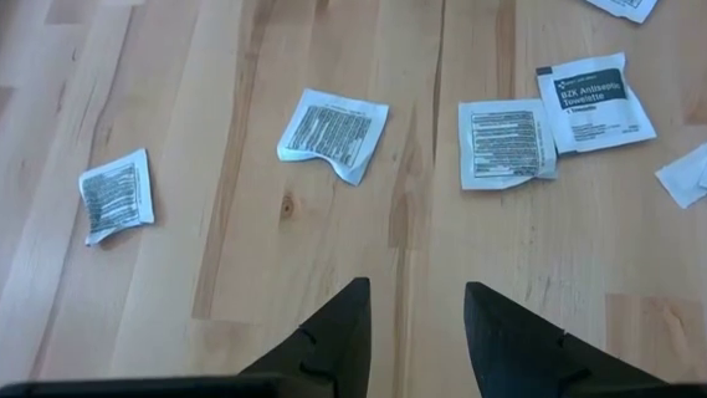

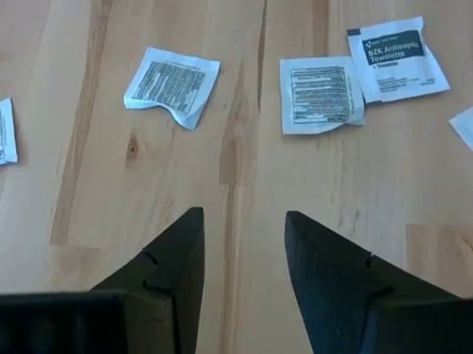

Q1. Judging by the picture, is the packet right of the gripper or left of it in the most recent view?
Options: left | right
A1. right

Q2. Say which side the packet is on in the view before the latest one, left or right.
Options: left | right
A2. right

